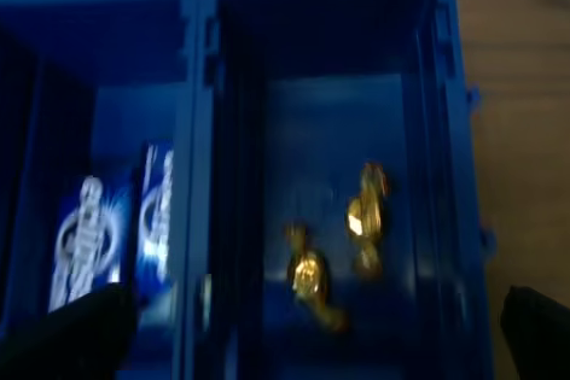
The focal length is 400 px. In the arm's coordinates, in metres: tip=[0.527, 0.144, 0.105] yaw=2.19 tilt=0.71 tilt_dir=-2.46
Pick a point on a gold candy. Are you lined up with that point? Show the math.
Gold candy: at (307, 270)
Going straight down, the gripper lands at: (334, 270)
Error right in the image ~ -0.014 m
Error up in the image ~ 0.000 m
Image right, in the arm's axes = (cos(yaw), sin(yaw)) = (cos(2.19), sin(2.19)) = (-0.580, 0.814)
Image up, in the arm's axes = (-sin(yaw), cos(yaw)) = (-0.814, -0.580)
Move = error right * image right + error up * image up = -0.014 * (-0.580, 0.814) + 0.000 * (-0.814, -0.580) = (0.008, -0.011) m
Goal = tip + move = (0.527, 0.144) + (0.008, -0.011) = (0.535, 0.133) m
Length of the move = sqrt(0.008**2 + (-0.011)**2) = 0.014 m
Lined up (within 0.02 m)? 0.014 < 0.02, so yes
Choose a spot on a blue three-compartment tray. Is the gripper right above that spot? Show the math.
Blue three-compartment tray: at (291, 74)
Going straight down, the gripper lands at: (334, 270)
Error right in the image ~ -0.027 m
Error up in the image ~ 0.107 m
Image right, in the arm's axes = (cos(yaw), sin(yaw)) = (cos(2.19), sin(2.19)) = (-0.580, 0.814)
Image up, in the arm's axes = (-sin(yaw), cos(yaw)) = (-0.814, -0.580)
Move = error right * image right + error up * image up = -0.027 * (-0.580, 0.814) + 0.107 * (-0.814, -0.580) = (-0.071, -0.084) m
Goal = tip + move = (0.527, 0.144) + (-0.071, -0.084) = (0.456, 0.060) m
Length of the move = sqrt((-0.071)**2 + (-0.084)**2) = 0.110 m
Lined up (within 0.02 m)? 0.110 >= 0.02, so no
